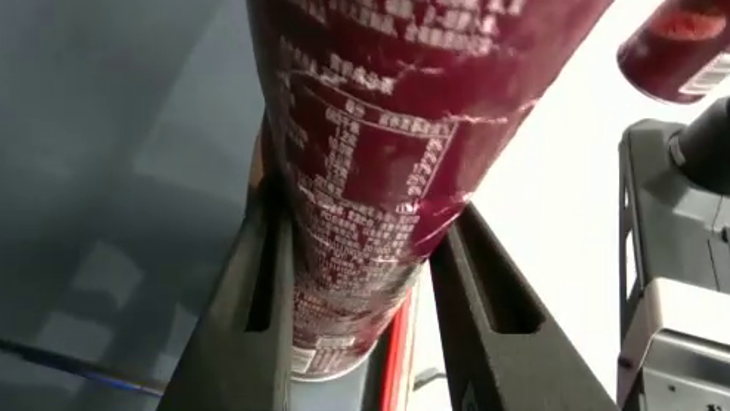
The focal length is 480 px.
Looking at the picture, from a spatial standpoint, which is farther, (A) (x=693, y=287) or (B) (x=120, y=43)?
(A) (x=693, y=287)

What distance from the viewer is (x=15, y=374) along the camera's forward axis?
17.8 cm

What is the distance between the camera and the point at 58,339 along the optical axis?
18.8cm

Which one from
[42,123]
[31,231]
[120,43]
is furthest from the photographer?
[120,43]

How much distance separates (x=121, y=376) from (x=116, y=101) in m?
0.148

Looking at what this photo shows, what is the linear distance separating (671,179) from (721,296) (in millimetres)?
125

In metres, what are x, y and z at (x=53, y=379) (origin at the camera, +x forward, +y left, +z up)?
(0.180, 0.122, -0.068)

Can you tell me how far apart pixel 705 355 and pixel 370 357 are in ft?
1.195

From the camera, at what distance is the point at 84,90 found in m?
0.254

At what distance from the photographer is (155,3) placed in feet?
0.993

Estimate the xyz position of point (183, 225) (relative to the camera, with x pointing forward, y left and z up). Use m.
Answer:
(0.227, 0.087, -0.010)

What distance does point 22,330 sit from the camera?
186 mm

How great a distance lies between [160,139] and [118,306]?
92 millimetres

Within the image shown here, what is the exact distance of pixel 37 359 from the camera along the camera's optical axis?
18.2cm

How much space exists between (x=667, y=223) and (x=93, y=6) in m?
0.532

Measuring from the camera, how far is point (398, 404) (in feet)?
0.699

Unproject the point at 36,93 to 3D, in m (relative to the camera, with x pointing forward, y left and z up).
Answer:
(0.245, 0.175, 0.060)

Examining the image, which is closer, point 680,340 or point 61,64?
point 61,64

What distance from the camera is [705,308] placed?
45.3 centimetres

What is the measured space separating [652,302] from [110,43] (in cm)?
47.9

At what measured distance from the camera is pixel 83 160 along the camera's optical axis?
9.11 inches

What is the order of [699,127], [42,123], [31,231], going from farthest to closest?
[699,127], [42,123], [31,231]

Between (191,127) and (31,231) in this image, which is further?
(191,127)
